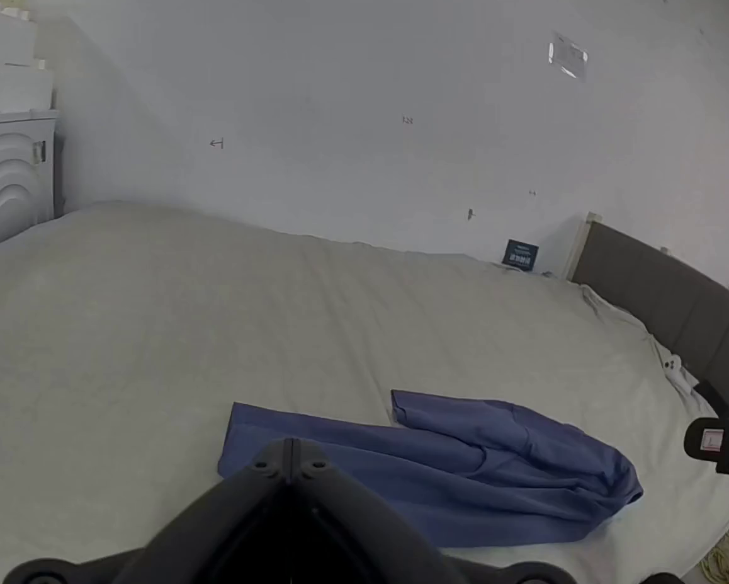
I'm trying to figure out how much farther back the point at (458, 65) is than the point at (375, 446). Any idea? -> About 29.1 inches.
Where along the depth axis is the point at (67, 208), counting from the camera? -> About 40.8 inches.
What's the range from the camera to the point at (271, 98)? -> About 42.2 inches.
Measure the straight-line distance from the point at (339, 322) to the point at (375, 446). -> About 11.9 inches.
